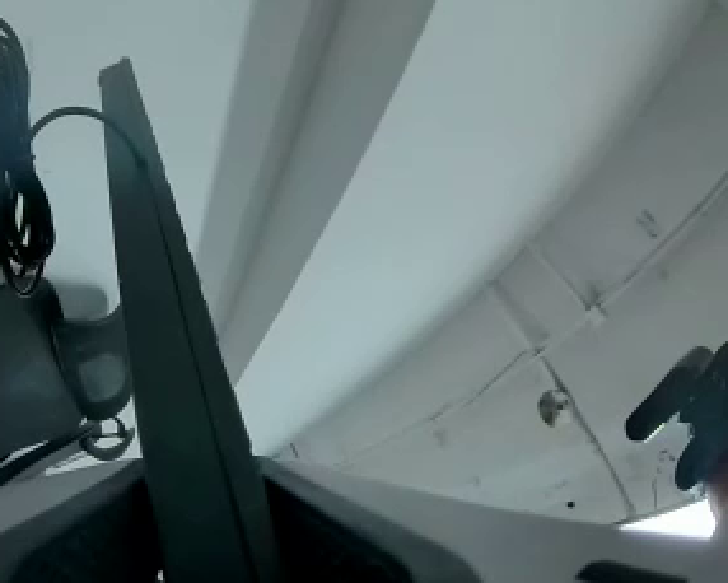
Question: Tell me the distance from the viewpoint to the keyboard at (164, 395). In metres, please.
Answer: The estimated depth of the keyboard at (164, 395) from the camera is 0.089 metres.

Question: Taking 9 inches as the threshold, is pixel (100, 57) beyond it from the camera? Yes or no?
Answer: Yes

